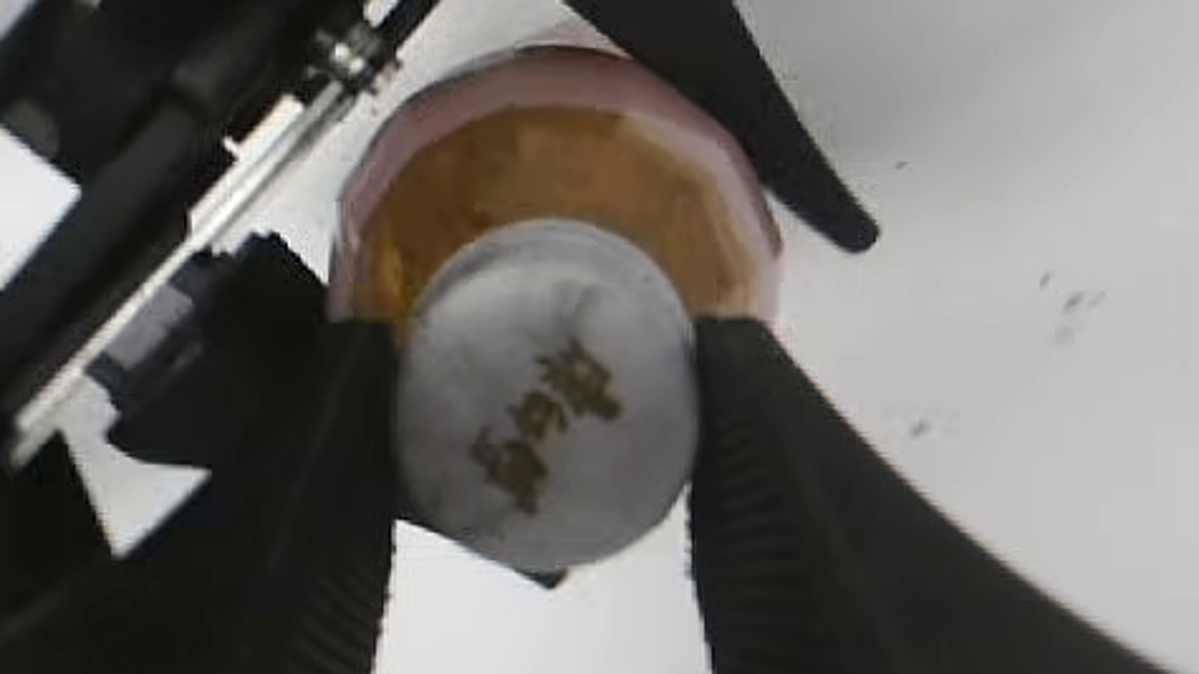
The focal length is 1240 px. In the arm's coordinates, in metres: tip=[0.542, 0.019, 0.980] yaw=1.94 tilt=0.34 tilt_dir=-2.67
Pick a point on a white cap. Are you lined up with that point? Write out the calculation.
White cap: pixel (543, 392)
Where the gripper would land: (549, 414)
Gap right in the image ≈ 0.000 m
Gap up in the image ≈ 0.006 m
Image right, in the arm's axes = (cos(yaw), sin(yaw)) = (cos(1.94), sin(1.94)) = (-0.361, 0.933)
Image up, in the arm's axes = (-sin(yaw), cos(yaw)) = (-0.933, -0.361)
Move = gap right × image right + gap up × image up = 0.000 × (-0.361, 0.933) + 0.006 × (-0.933, -0.361) = (-0.006, -0.002) m
Goal = tip + move = (0.542, 0.019) + (-0.006, -0.002) = (0.536, 0.017) m
Length of the move = √((-0.006)² + (-0.002)²) = 0.006 m
Lined up (within 0.02 m)? 0.006 < 0.02, so yes
